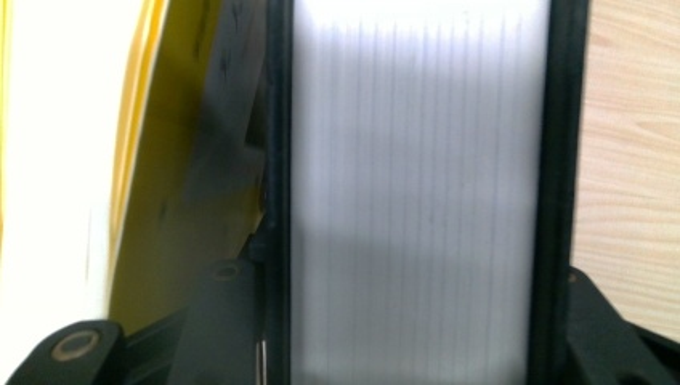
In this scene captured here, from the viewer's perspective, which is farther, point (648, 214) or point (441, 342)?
point (648, 214)

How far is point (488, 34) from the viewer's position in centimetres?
5.4

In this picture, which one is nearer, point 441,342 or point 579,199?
point 441,342

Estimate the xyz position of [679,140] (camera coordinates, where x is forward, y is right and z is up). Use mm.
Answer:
(271, 265, 40)

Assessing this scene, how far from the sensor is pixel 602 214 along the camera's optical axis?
10.83 inches

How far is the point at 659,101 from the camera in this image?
10.59 inches

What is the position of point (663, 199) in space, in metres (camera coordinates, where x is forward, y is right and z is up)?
(0.274, 0.256, -0.006)

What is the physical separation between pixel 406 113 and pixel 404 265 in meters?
0.025

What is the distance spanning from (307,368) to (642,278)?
1.087ft

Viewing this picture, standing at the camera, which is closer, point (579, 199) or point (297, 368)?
point (297, 368)

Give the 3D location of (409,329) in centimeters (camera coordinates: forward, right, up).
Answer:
(6.0, 1.2, -2.4)

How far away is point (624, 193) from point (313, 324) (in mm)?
314

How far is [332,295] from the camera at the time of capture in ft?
0.200

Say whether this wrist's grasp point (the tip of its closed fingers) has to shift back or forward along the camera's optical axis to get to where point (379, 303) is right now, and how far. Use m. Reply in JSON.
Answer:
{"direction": "back", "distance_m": 0.052}

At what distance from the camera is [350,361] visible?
62 mm

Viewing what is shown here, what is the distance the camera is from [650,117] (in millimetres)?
270

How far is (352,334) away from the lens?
6.2 centimetres

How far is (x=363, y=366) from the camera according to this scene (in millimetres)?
62

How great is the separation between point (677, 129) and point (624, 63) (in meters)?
0.066

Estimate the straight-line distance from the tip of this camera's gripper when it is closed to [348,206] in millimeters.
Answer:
54

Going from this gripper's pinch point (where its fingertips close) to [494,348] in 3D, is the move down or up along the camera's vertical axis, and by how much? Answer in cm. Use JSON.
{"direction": "down", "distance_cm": 2.0}

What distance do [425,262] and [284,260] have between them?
24mm

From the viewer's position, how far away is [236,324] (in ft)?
0.205

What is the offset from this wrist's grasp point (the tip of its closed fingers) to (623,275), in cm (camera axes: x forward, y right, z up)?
(16.6, 21.9, -6.0)

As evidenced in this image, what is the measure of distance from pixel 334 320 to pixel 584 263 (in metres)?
0.296
